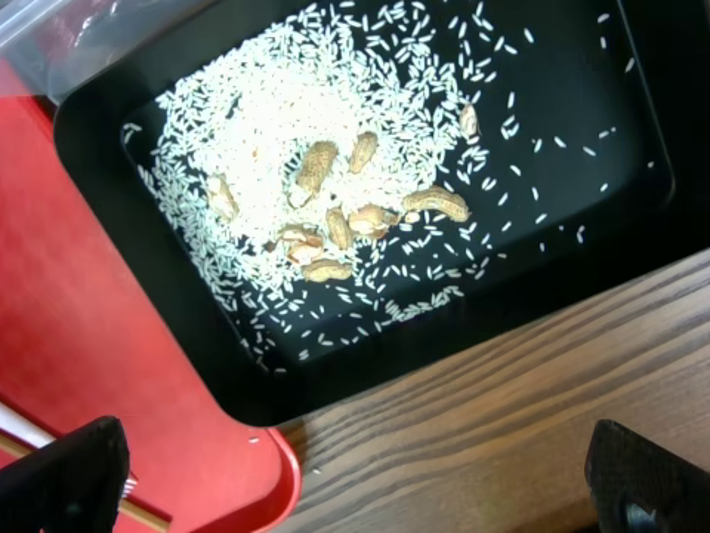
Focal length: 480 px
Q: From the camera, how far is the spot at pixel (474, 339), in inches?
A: 9.4 inches.
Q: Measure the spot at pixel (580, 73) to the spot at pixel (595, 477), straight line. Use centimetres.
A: 19.8 centimetres.
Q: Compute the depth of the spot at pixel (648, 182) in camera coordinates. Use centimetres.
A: 23.9 centimetres.
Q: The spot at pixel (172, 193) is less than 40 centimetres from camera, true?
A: Yes.
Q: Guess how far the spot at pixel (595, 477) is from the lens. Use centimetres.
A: 9.2 centimetres.
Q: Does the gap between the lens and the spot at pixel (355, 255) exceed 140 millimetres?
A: Yes.
